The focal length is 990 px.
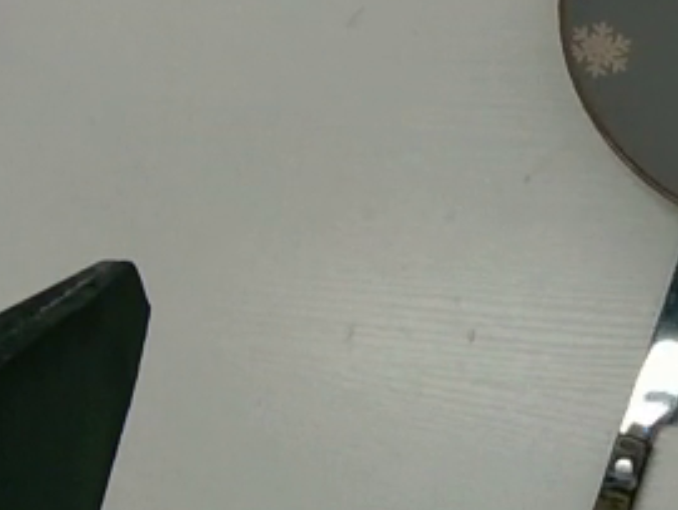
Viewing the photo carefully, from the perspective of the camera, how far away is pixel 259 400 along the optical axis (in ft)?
1.39

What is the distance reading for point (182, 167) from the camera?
470 millimetres

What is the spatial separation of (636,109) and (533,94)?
5.0cm

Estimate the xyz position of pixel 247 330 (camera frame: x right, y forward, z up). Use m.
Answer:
(-0.038, 0.434, -0.031)

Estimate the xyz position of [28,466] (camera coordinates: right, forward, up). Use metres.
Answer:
(-0.034, 0.116, -0.023)

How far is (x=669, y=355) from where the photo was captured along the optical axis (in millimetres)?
358

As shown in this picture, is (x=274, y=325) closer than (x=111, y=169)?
Yes

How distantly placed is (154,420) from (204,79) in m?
0.16

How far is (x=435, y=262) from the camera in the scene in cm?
40.7

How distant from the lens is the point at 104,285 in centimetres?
13.8

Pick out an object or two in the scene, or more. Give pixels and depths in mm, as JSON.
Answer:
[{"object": "knife", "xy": [621, 503], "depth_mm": 350}]

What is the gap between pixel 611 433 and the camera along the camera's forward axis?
363 millimetres

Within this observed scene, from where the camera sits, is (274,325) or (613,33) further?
(274,325)

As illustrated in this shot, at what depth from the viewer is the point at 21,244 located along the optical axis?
49.5 centimetres

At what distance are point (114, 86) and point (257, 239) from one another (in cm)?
12.1

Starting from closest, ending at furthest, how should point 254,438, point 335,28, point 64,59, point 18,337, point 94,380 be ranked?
1. point 18,337
2. point 94,380
3. point 254,438
4. point 335,28
5. point 64,59

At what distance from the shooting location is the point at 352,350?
413 millimetres

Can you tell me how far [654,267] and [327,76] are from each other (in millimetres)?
172
